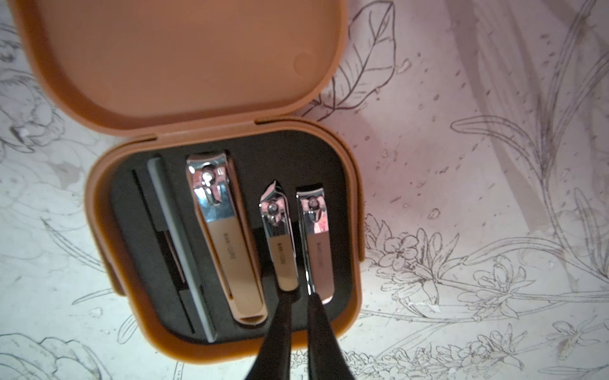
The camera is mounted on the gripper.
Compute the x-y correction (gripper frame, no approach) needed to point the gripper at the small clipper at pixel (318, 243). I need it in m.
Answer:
Shift 0.008 metres right and 0.023 metres up.
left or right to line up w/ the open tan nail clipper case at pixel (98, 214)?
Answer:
The answer is left.
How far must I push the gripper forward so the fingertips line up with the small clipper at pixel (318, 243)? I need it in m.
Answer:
It's 0.013 metres.
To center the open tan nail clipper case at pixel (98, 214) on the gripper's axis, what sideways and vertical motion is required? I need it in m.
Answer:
Go 0.080 metres left and 0.041 metres up.
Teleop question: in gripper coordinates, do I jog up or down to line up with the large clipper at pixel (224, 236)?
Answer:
You'd move up.
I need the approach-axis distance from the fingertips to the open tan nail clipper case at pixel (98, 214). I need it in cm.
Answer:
Approximately 0.7 centimetres.
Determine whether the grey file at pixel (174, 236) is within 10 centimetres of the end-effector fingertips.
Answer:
Yep
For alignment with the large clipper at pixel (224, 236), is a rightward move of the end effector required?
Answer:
Nope
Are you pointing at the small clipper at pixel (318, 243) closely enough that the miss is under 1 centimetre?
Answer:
Nope
